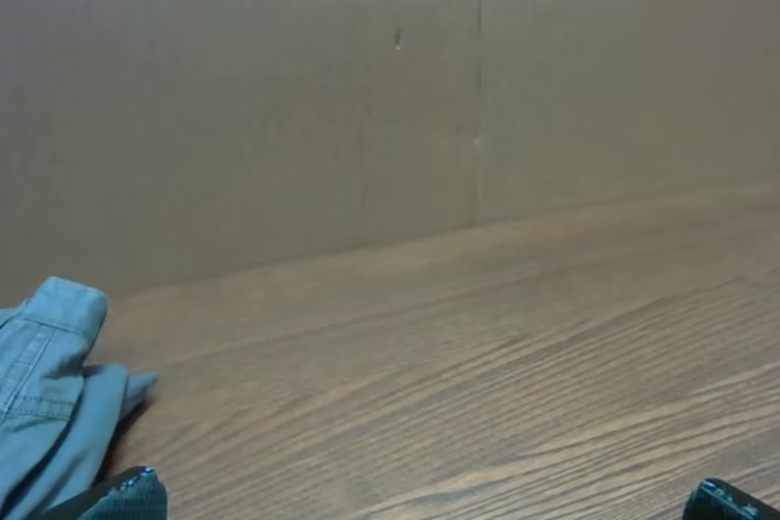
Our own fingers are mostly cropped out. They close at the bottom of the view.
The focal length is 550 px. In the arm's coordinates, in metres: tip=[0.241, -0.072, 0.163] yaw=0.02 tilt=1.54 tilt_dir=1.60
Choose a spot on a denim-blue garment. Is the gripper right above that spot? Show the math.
Denim-blue garment: pixel (5, 414)
Spot straight below the gripper: below the image
Gap right in the image ≈ -0.219 m
Gap up in the image ≈ 0.150 m
Image right, in the arm's axes = (cos(yaw), sin(yaw)) = (cos(0.02), sin(0.02)) = (1.000, 0.020)
Image up, in the arm's axes = (-sin(yaw), cos(yaw)) = (-0.020, 1.000)
Move = gap right * image right + gap up * image up = -0.219 * (1.000, 0.020) + 0.150 * (-0.020, 1.000) = (-0.222, 0.146) m
Target = tip + move = (0.241, -0.072) + (-0.222, 0.146) = (0.019, 0.074) m
Length of the move = sqrt((-0.222)^2 + 0.146^2) = 0.266 m
Lined up (within 0.02 m)? 0.266 >= 0.02, so no
